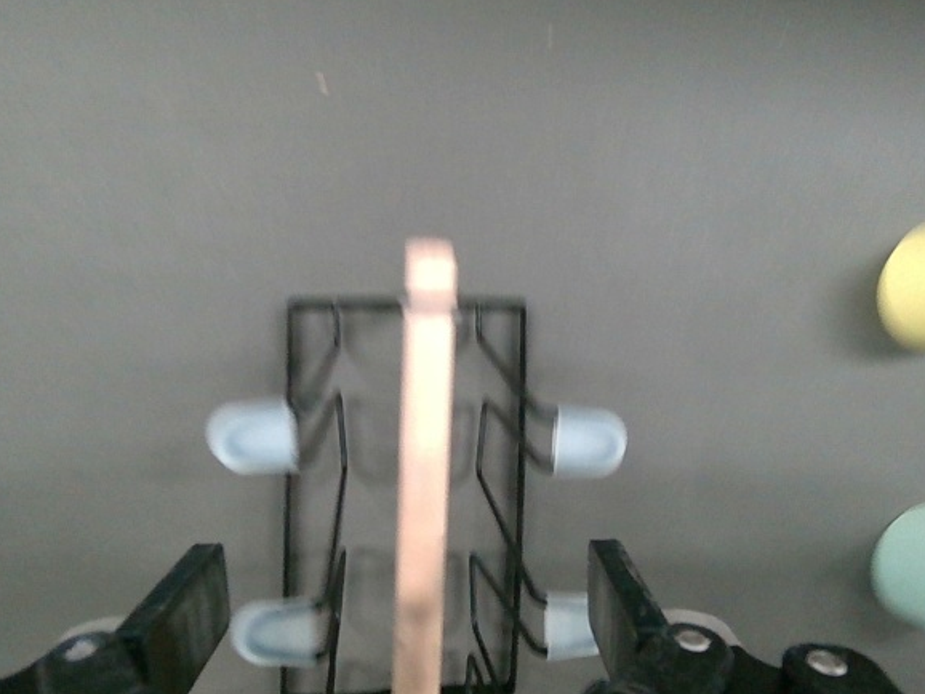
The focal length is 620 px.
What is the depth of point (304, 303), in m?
0.35
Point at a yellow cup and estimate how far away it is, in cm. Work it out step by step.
Position in the image: (917, 277)
Edges: (916, 227), (916, 349)
Size in pixels = 349 − 227 = 122 px
Physical size ≈ 7.5 cm
Distance = focal length × physical size ÷ size in pixels = 620 × 7.5 ÷ 122 = 38.1 cm
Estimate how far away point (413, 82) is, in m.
0.35
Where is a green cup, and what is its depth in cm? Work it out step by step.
Position in the image: (914, 555)
Edges: (913, 507), (913, 622)
Size in pixels = 622 − 507 = 115 px
Physical size ≈ 6.8 cm
Distance = focal length × physical size ÷ size in pixels = 620 × 6.8 ÷ 115 = 36.7 cm
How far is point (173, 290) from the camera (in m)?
0.34
